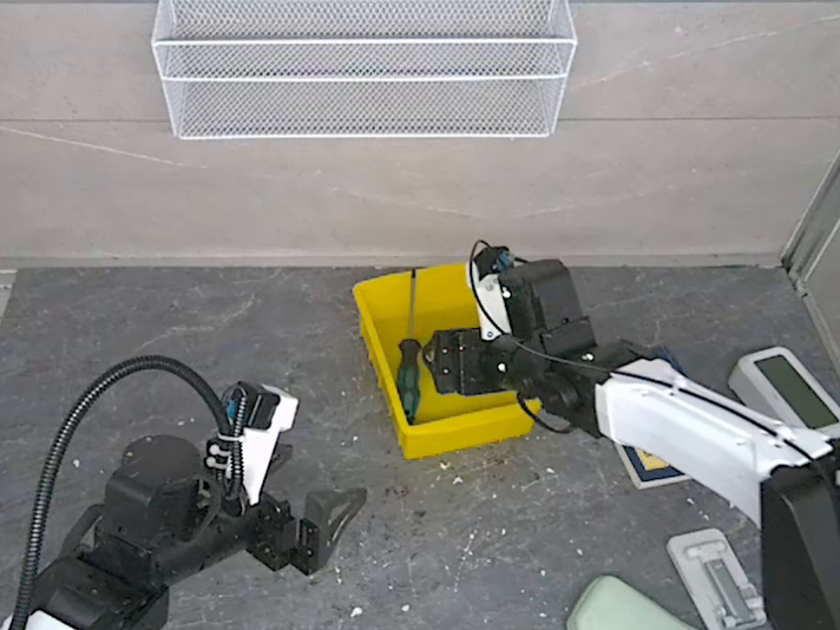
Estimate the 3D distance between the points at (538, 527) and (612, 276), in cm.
42.6
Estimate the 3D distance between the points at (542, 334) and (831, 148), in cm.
64.8
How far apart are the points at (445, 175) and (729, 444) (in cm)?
67.0
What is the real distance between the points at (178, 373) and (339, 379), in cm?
50.7
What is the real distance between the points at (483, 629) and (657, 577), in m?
0.202
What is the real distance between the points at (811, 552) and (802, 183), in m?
0.834
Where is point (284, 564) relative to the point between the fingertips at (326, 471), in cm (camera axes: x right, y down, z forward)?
-3.1, 6.4, -7.9
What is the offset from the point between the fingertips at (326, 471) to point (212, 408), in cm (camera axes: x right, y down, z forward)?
-8.1, -6.8, -13.5
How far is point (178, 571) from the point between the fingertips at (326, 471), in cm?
17.8
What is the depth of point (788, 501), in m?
0.507
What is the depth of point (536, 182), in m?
1.181
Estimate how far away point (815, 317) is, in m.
1.240
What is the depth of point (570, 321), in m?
0.758
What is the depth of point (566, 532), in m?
0.972
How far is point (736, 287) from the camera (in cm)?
122.0
